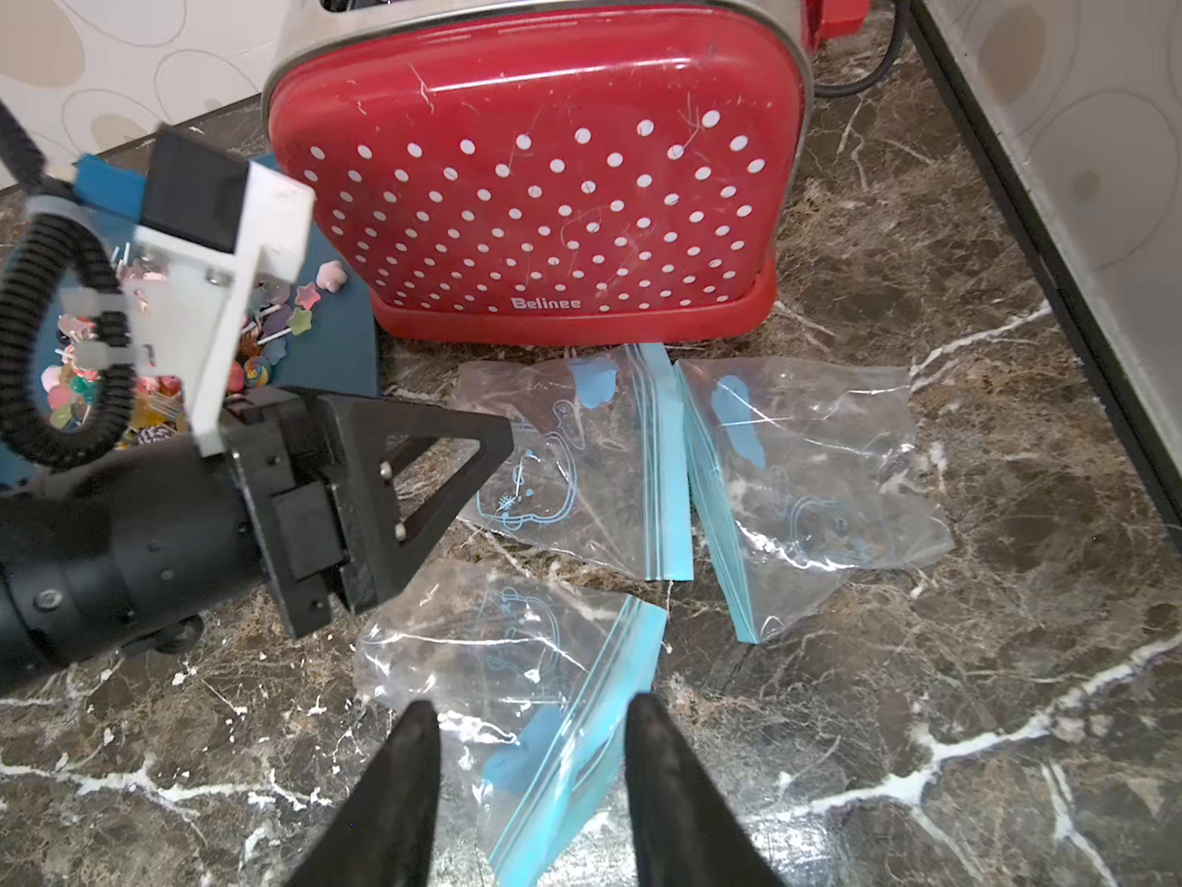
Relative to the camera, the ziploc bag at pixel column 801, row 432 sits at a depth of 31.0 cm.
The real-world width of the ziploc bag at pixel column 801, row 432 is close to 12.9 cm.
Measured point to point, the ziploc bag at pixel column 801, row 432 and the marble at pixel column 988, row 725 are 16.6 cm apart.
